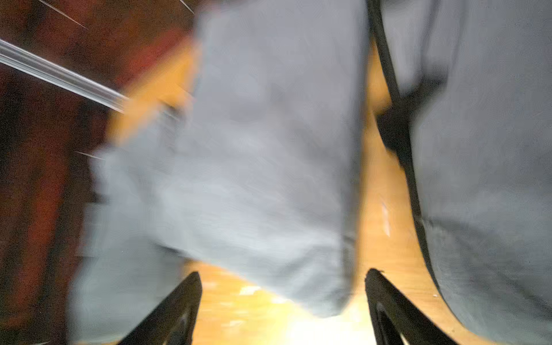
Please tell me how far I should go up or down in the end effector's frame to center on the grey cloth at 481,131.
50 millimeters up
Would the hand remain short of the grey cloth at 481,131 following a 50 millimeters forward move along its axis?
yes
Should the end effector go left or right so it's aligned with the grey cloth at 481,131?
right
